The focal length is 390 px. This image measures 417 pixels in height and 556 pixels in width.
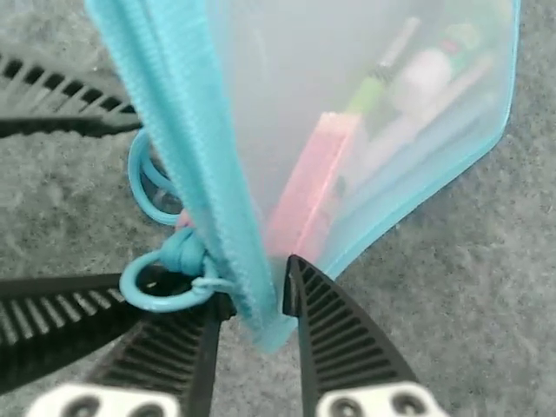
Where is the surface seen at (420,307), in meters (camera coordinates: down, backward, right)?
(0.055, -0.220, 0.075)

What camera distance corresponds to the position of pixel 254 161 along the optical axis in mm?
171

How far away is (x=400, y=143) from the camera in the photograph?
7.95 inches

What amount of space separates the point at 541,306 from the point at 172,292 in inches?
8.84

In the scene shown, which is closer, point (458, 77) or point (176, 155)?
point (176, 155)

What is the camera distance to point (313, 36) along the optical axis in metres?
0.187

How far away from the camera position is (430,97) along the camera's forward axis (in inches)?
8.15

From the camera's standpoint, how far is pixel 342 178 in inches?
7.40

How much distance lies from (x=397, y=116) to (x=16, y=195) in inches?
7.53

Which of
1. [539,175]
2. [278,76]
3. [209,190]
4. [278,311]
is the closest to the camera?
[209,190]

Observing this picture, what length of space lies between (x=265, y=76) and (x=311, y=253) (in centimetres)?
8.2

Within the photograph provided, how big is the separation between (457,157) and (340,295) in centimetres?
14.9

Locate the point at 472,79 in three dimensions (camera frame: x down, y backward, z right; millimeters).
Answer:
(-71, -216, 102)

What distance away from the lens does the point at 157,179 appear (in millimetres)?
193

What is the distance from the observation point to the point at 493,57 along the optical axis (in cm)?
22.5

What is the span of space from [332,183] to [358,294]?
68mm

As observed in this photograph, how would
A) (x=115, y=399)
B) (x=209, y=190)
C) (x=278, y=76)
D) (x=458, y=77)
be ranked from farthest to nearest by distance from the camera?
(x=458, y=77) → (x=278, y=76) → (x=209, y=190) → (x=115, y=399)

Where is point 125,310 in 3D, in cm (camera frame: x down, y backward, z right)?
(2.7, -10.3, -4.2)

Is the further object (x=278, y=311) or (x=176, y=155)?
(x=278, y=311)

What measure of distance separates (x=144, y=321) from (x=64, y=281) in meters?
0.022

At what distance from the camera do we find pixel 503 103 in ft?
0.761

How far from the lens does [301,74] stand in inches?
7.22

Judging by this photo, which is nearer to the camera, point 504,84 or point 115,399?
point 115,399
